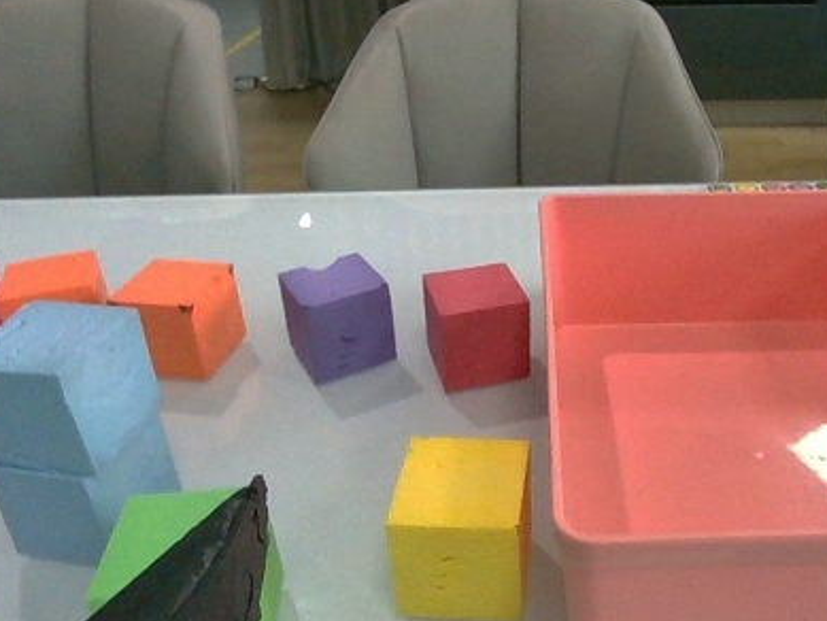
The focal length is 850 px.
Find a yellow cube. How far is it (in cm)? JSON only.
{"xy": [460, 500], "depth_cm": 38.6}
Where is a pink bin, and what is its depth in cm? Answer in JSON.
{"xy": [785, 381], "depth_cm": 56.6}
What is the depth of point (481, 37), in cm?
103.8
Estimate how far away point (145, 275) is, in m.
0.589
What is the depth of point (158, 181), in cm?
104.2
